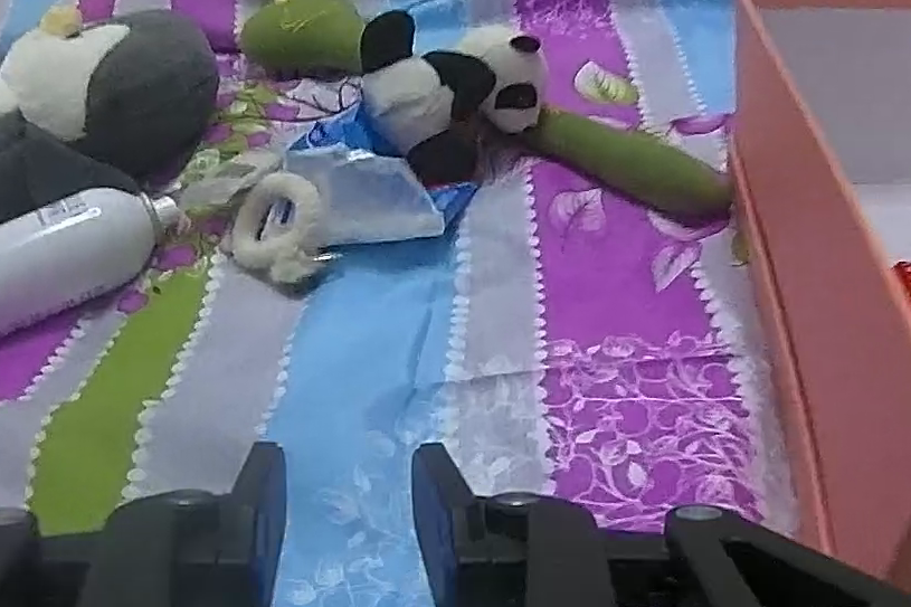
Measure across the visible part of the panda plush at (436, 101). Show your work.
Physical size: about 10.1 cm
Endpoints: (362, 91), (539, 116)
Size in the image = sqrt((539 - 362)^2 + (116 - 91)^2) = 179 px
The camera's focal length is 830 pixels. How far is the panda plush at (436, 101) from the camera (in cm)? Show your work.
Distance from the camera = focal length * physical size / size in the image = 830 * 10.1 / 179 = 46.8 cm
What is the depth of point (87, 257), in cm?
44.2
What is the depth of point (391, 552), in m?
0.273
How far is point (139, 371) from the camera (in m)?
0.392
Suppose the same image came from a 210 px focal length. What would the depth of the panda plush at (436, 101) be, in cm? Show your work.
Distance from the camera = focal length * physical size / size in the image = 210 * 10.1 / 179 = 11.8 cm
